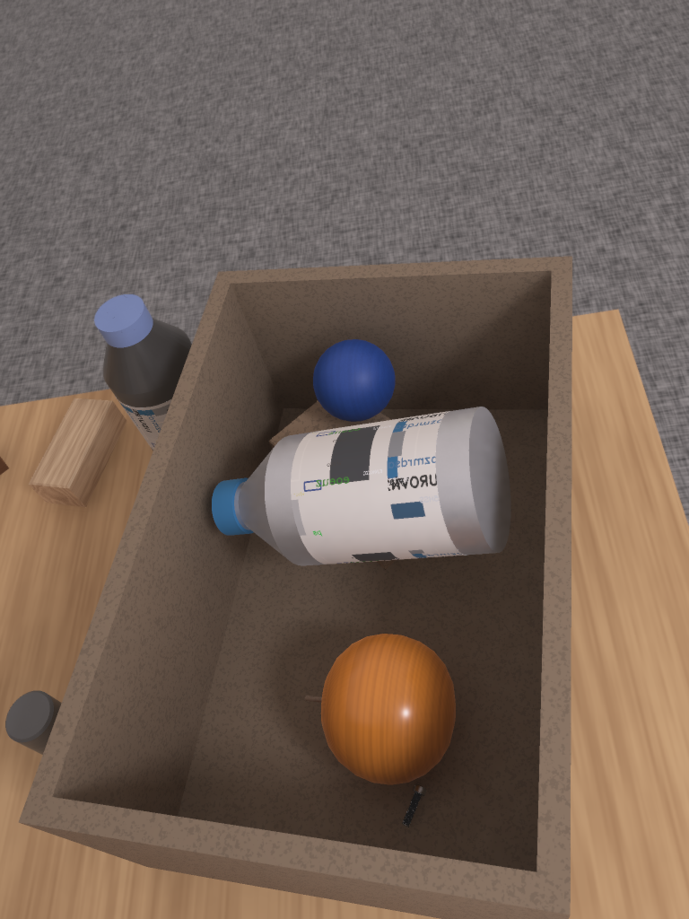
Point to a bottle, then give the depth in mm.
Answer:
[378, 492], 343 mm

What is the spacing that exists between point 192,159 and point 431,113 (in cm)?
64.9

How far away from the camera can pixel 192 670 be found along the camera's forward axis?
0.41m

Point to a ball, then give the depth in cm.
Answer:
(353, 380), 41.9 cm

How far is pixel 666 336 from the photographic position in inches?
55.87

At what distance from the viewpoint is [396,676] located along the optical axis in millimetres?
344

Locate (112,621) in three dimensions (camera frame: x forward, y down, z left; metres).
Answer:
(0.331, 0.070, 0.100)

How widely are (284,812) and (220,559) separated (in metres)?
0.14

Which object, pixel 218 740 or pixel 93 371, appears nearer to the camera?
pixel 218 740

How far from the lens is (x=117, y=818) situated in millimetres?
283

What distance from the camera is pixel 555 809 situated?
0.840 ft

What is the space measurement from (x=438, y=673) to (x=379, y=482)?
0.306ft

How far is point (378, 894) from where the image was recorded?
0.961 feet

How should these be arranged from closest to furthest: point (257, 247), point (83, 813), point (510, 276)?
point (83, 813)
point (510, 276)
point (257, 247)

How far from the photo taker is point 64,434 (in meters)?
0.53

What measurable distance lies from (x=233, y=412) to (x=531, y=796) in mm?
259

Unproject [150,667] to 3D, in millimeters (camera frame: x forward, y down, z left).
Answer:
(364, 98, 92)

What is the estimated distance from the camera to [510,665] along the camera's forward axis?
1.325 feet

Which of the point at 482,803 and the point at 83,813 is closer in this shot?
the point at 83,813
